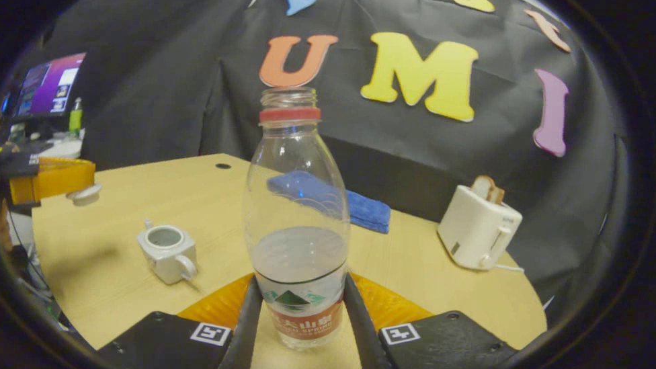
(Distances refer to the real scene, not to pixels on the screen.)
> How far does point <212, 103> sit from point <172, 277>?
913 millimeters
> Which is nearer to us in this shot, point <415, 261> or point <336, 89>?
Point <415, 261>
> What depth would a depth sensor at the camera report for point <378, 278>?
286 millimeters
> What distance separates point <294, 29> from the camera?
672 millimeters
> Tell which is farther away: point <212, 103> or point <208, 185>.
Point <212, 103>
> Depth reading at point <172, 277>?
168 millimeters
